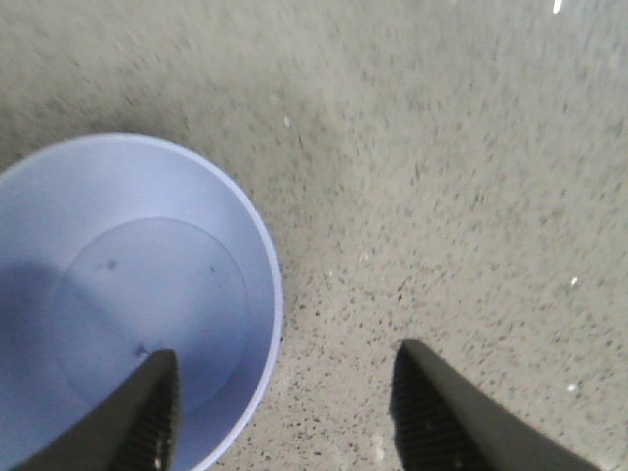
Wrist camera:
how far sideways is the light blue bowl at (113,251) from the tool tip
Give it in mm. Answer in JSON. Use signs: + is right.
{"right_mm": -88}

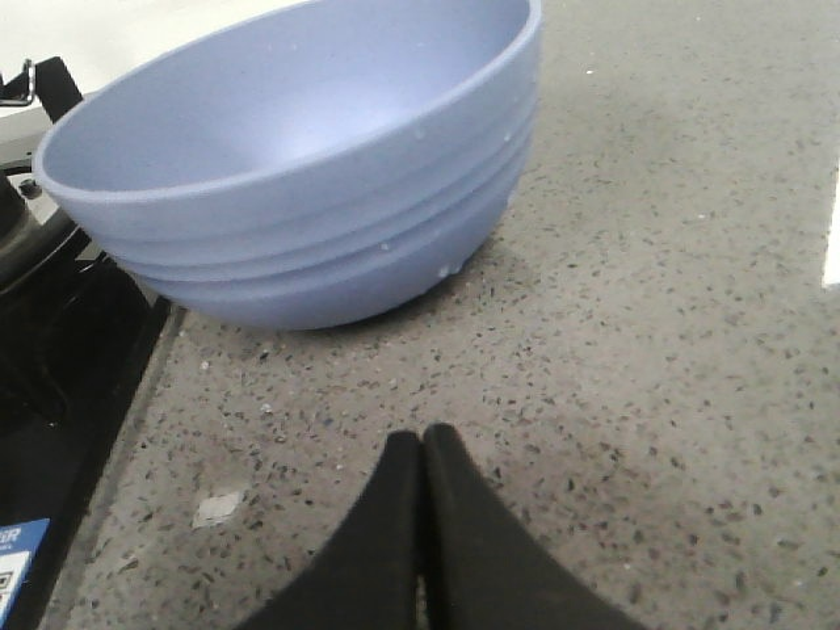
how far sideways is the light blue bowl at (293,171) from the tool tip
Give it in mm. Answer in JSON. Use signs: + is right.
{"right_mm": -27}

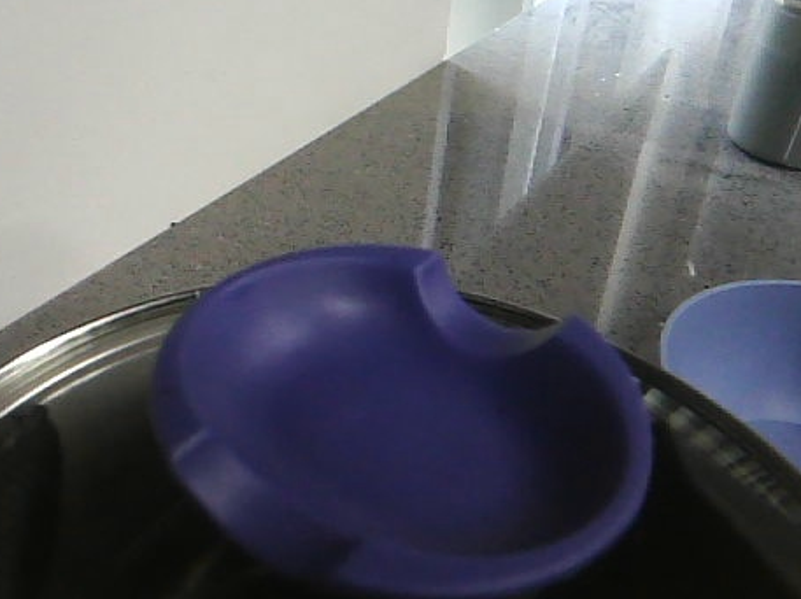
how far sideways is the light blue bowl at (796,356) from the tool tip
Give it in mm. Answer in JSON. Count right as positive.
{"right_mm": 195}

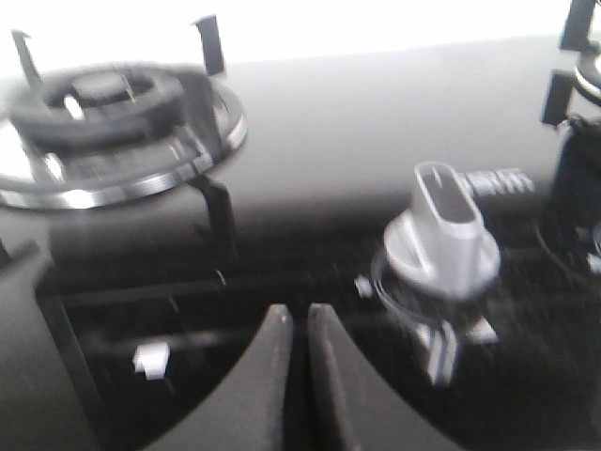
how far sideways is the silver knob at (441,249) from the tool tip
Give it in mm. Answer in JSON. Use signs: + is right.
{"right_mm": 52}

